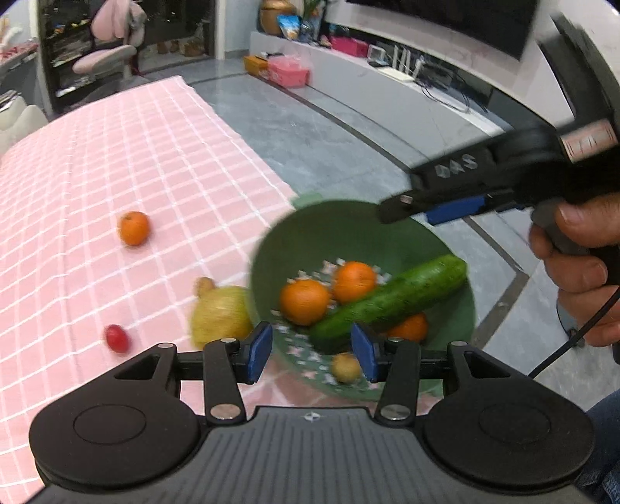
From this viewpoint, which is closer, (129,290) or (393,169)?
(129,290)

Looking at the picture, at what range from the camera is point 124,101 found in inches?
23.66

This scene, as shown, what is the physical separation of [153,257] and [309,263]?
0.602ft

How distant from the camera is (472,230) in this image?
104.6 cm

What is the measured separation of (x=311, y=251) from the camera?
301 millimetres

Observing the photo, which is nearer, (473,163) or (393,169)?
(473,163)

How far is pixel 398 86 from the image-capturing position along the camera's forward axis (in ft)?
4.163

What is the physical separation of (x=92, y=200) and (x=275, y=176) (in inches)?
11.82

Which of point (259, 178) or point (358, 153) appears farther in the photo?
point (358, 153)

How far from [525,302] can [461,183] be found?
1.034 meters

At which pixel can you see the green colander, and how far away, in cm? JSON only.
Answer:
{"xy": [349, 229], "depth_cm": 30.1}

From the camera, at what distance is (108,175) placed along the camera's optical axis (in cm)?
39.0

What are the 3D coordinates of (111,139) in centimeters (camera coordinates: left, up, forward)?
(42.7, 25.3, 46.5)

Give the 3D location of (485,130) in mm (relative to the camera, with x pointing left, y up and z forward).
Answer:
(-779, 572, 1032)

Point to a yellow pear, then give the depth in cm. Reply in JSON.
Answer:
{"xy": [219, 316], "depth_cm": 21.1}

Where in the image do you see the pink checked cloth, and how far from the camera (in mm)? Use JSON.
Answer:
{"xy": [116, 163], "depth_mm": 413}

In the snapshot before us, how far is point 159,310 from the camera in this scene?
0.870 ft

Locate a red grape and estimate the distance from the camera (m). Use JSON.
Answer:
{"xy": [116, 338], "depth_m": 0.215}

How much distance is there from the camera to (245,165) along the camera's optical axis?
1.416 feet

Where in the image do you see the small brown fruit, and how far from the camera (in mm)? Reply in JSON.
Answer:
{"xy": [346, 367], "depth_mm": 232}

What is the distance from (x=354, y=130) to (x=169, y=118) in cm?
110.6

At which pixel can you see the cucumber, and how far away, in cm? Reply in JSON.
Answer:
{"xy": [391, 299], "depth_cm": 23.0}

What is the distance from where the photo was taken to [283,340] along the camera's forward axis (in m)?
0.257
